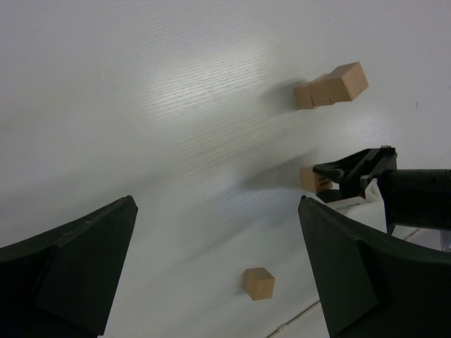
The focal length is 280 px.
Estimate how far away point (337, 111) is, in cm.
39.8
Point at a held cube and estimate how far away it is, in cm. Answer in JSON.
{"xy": [313, 179], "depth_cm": 36.9}
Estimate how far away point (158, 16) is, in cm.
28.3
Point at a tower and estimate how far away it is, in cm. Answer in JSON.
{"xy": [332, 84], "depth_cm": 29.7}
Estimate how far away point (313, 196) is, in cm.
40.5
